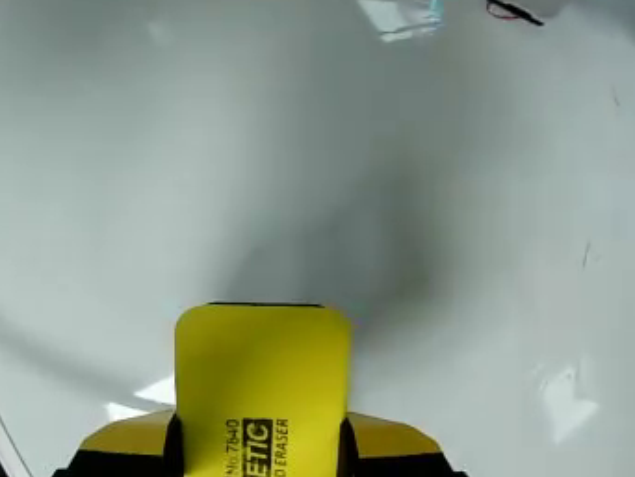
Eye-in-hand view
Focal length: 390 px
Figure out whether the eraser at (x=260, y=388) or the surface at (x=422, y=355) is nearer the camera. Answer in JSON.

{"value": "eraser at (x=260, y=388)"}

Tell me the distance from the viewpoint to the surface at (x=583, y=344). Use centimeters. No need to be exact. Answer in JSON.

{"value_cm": 19}

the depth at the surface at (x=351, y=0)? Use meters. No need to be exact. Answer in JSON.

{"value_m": 0.18}

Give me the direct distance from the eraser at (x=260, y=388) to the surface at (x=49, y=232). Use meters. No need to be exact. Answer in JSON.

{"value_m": 0.13}

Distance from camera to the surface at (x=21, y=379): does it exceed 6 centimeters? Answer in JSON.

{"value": true}

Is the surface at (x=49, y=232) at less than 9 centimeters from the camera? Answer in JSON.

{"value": false}

